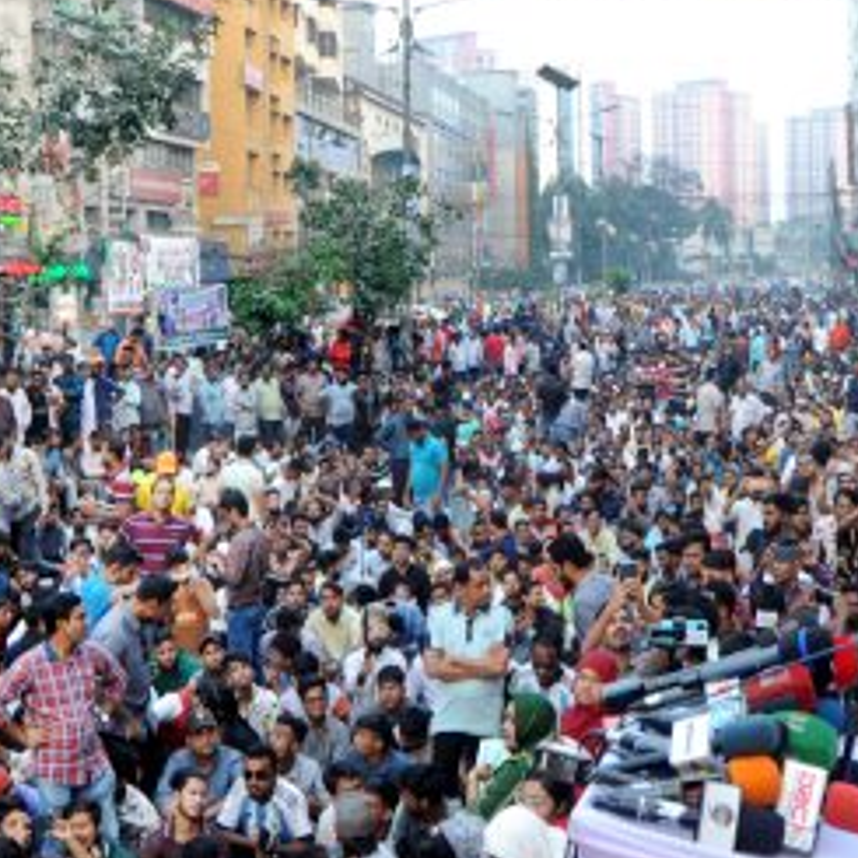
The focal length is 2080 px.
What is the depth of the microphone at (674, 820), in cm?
279.4
